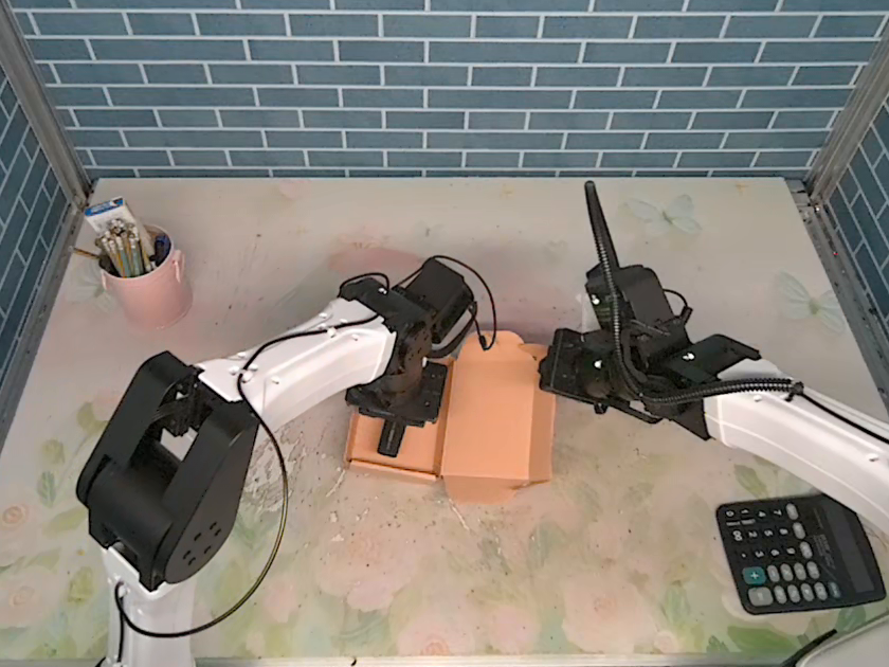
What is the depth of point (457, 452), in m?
0.90
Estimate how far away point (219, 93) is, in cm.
114.0
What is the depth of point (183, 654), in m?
0.64
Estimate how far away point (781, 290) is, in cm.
111.8
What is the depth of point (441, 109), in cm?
115.8
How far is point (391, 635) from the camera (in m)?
0.82
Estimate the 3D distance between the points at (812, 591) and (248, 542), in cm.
61.3
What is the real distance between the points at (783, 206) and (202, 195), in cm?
91.5
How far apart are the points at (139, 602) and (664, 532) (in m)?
0.59
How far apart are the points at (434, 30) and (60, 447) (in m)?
0.72
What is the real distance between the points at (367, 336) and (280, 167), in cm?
67.5
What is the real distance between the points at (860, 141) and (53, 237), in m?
1.25
